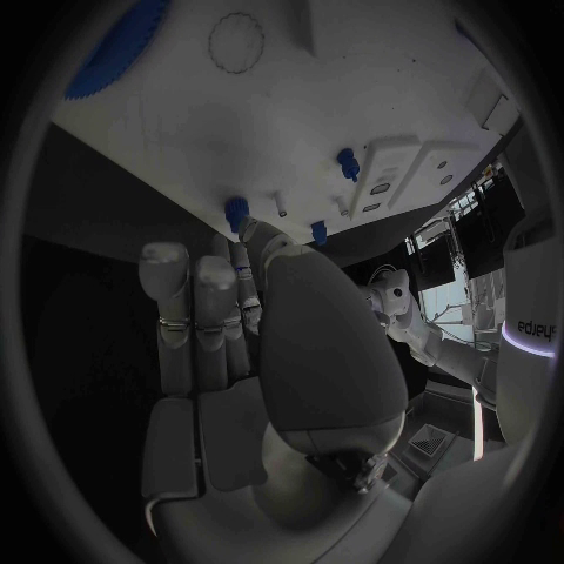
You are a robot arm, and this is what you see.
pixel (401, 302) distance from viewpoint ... 25.9 cm
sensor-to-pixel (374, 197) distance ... 15.9 cm
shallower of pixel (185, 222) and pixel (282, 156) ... pixel (282, 156)
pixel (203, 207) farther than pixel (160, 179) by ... 4.2 cm
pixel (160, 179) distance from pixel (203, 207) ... 4.5 cm
